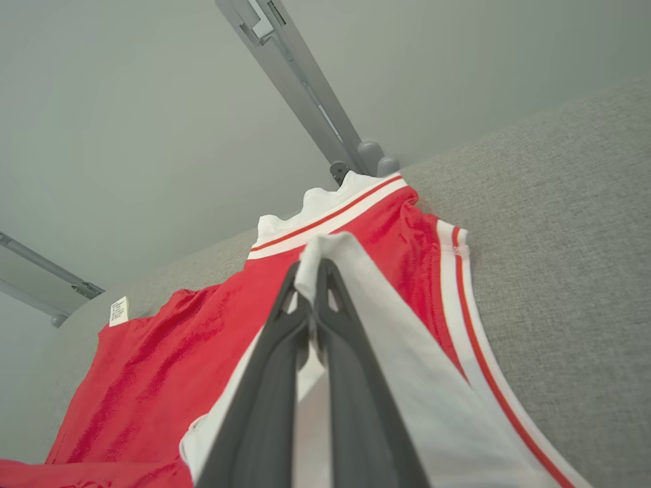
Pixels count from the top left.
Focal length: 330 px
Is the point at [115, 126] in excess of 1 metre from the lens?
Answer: Nope
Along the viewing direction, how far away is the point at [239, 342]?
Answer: About 0.252 metres
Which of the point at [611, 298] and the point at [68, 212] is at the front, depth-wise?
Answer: The point at [611, 298]
